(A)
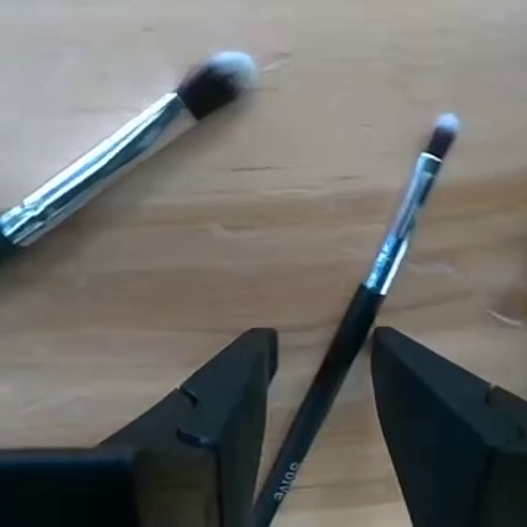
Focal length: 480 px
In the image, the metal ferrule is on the left.
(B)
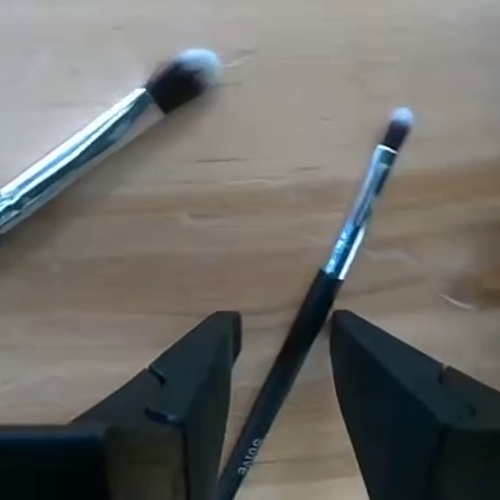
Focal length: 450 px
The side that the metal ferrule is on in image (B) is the left.
